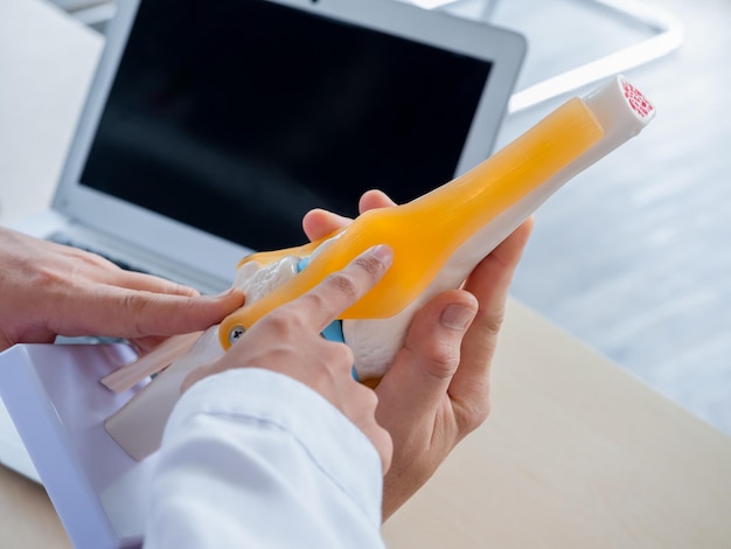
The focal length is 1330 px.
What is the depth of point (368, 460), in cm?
51.3
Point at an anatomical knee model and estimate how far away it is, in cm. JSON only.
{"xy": [416, 254], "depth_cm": 56.7}
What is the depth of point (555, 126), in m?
0.556
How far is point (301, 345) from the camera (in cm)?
52.1
